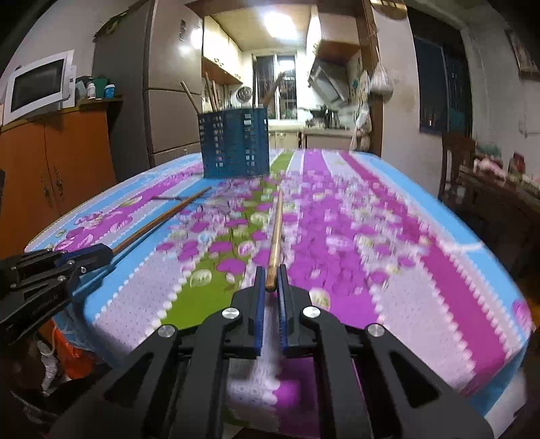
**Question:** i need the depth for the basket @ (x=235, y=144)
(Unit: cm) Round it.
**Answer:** 37

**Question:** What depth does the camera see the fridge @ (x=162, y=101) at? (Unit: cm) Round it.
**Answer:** 85

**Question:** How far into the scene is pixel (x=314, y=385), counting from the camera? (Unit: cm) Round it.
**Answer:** 8

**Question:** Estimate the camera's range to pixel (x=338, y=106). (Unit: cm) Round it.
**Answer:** 231

